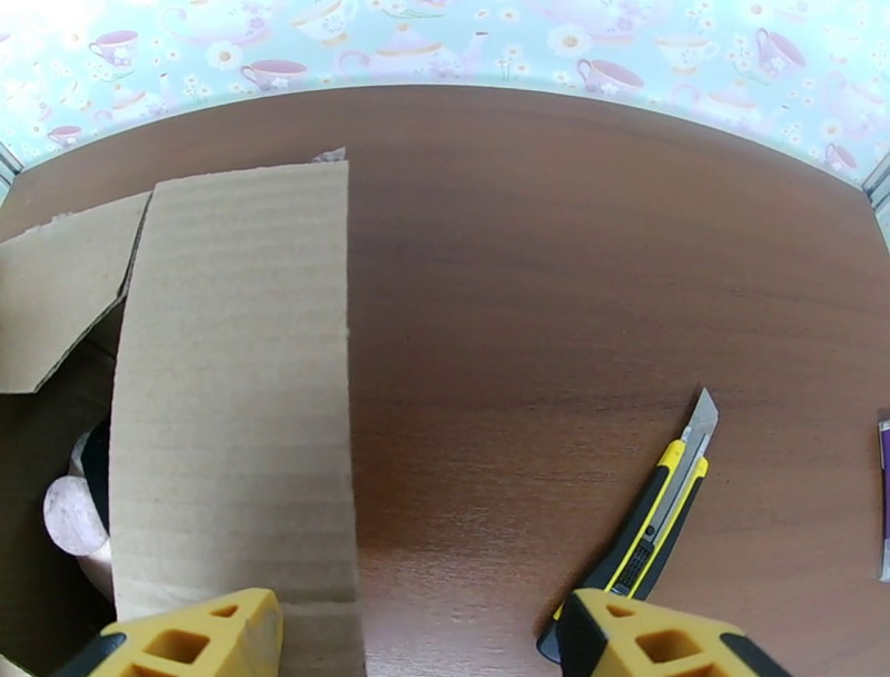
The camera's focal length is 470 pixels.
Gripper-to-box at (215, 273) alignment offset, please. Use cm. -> left by 5.9, up by 5.7
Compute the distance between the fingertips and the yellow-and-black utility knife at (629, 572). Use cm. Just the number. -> 17.3
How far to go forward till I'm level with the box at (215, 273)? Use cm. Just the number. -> 5.4
